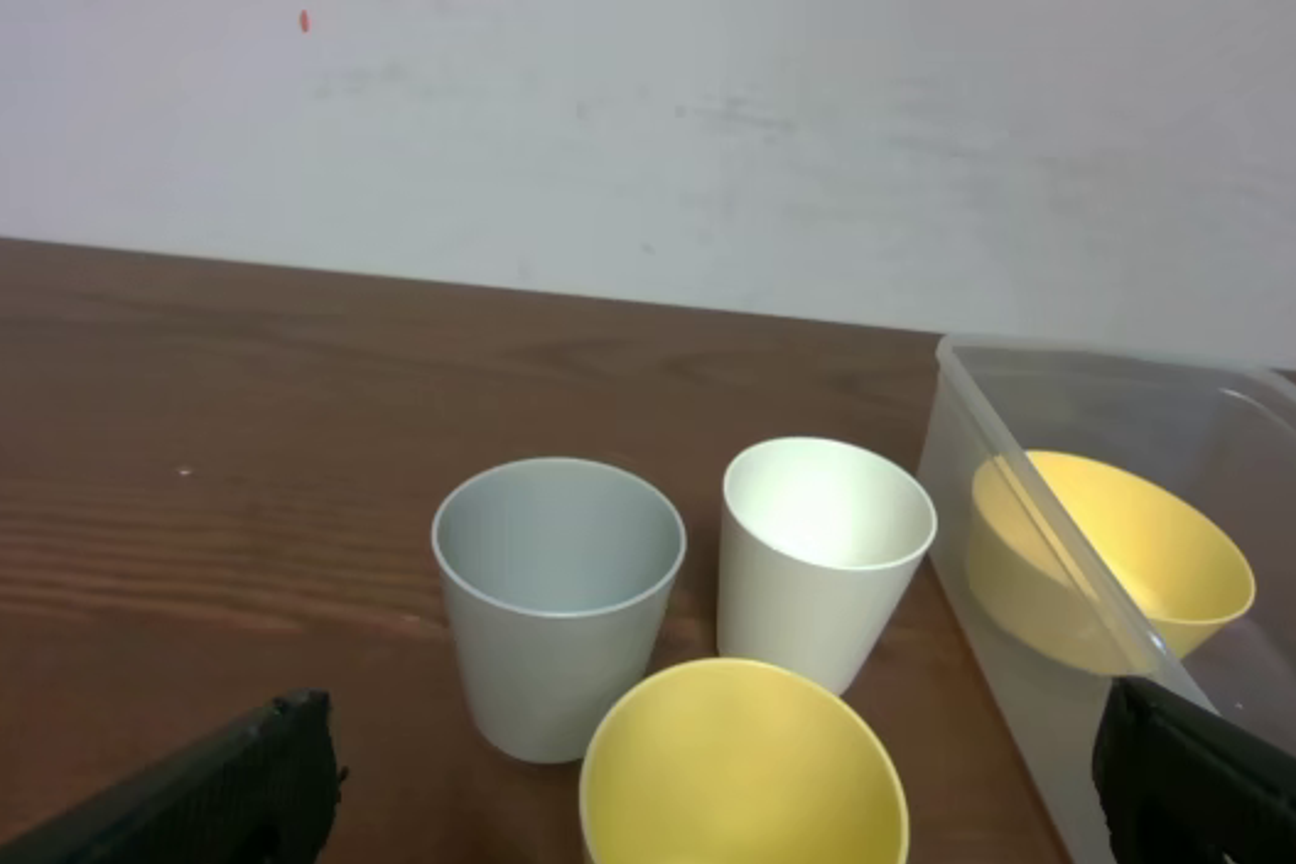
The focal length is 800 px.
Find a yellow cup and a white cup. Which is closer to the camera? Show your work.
Yellow cup: pixel (740, 786), depth: about 22.6 cm
White cup: pixel (828, 519), depth: about 32.2 cm
Compare the depths: 22.6 < 32.2
Closer to the camera: yellow cup
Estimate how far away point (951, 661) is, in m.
0.340
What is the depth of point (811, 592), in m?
0.260
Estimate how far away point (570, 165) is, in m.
0.546
